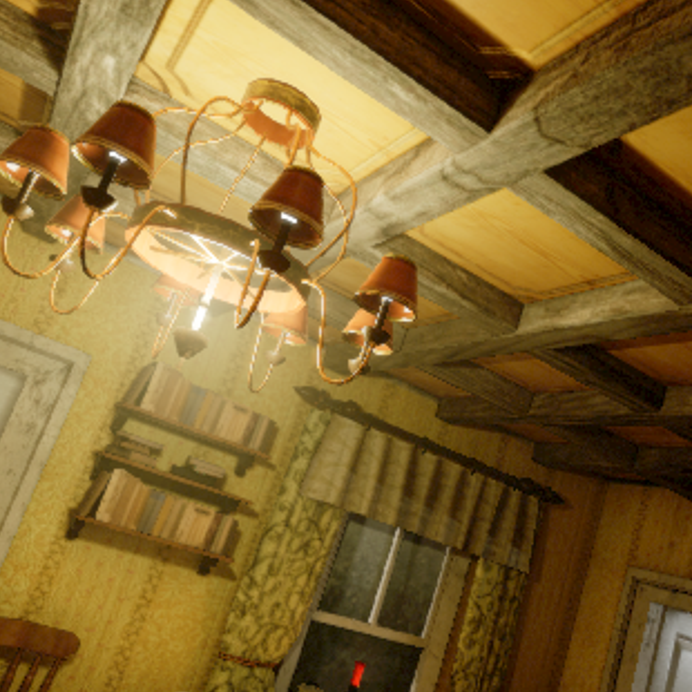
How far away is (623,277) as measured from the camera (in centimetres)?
222

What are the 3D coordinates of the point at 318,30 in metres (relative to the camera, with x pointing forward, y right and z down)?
(1.47, -0.05, -0.63)

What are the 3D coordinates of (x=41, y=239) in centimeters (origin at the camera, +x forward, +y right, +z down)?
(362, -146, -50)

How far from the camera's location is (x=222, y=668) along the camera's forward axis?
144 inches

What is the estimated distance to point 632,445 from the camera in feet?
13.3

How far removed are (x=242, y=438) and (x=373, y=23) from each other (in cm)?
258

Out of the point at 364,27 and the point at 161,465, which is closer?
the point at 364,27

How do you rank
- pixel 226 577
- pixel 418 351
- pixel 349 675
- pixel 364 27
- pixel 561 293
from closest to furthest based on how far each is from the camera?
pixel 364 27 < pixel 561 293 < pixel 418 351 < pixel 226 577 < pixel 349 675

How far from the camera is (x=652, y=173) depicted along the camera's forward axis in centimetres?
169

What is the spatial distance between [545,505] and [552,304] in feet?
8.98

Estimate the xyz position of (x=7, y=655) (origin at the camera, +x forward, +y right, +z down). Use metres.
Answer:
(3.36, -1.56, 1.44)

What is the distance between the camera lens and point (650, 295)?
213 cm

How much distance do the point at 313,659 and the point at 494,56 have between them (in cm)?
356

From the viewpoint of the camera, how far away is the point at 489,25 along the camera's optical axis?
145cm

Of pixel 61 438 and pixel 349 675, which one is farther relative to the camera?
pixel 349 675

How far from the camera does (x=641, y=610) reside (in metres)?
4.45

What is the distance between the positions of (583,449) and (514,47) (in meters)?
3.45

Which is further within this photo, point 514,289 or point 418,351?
point 418,351

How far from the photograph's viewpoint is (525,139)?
60.6 inches

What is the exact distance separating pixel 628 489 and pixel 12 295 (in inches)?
161

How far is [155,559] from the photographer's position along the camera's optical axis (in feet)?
12.1

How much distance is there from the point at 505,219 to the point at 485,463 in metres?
2.82

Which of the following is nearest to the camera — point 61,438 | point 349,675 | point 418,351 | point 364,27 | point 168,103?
point 364,27
